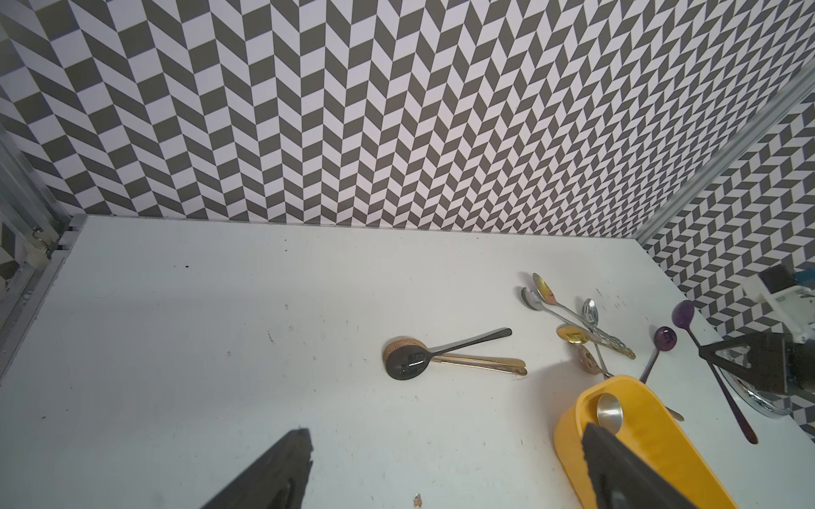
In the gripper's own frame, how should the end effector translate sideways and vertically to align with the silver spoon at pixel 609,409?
Right 25.2 cm; down 25.3 cm

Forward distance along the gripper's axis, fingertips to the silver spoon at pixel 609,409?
21.1 cm

